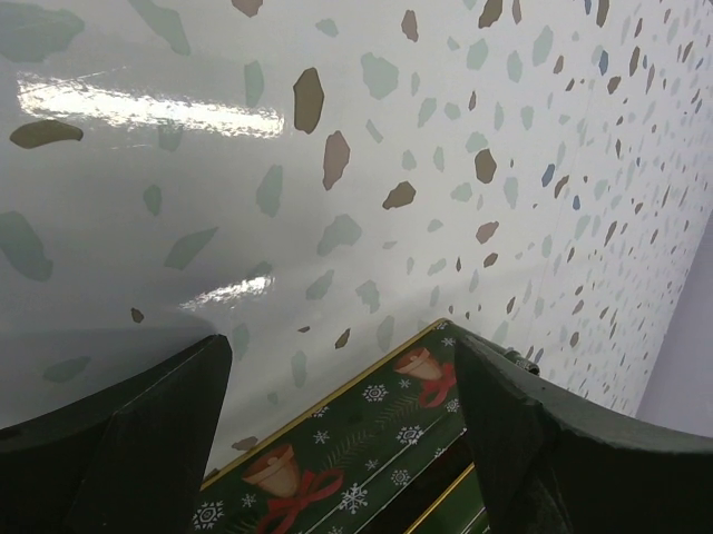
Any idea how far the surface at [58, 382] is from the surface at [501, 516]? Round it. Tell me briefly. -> Around 12cm, point to point.
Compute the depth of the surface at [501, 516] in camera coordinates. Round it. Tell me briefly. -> 10cm.
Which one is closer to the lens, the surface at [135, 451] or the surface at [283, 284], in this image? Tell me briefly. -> The nearer one is the surface at [135, 451].
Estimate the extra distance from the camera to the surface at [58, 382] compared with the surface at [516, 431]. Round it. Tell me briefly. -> It's 3cm deeper.
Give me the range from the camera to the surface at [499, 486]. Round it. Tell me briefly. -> It's roughly 10cm from the lens.
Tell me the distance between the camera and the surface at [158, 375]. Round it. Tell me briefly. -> 10cm or so.
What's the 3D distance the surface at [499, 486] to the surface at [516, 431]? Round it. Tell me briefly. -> They're about 2cm apart.
